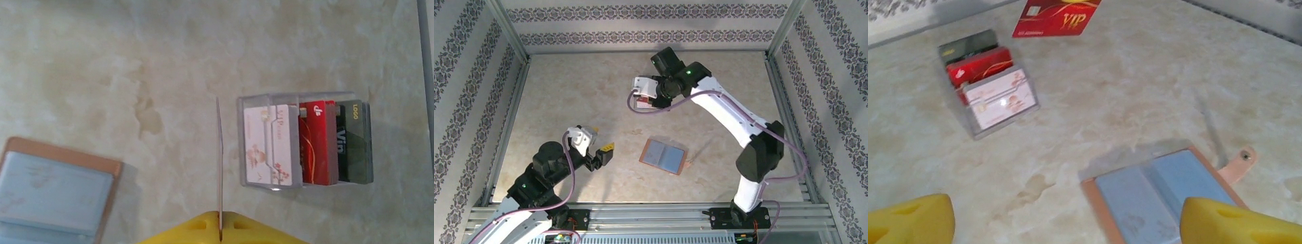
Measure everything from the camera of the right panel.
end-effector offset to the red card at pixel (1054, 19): 0.4 inches to the left / 0.4 inches up / 8.1 inches forward
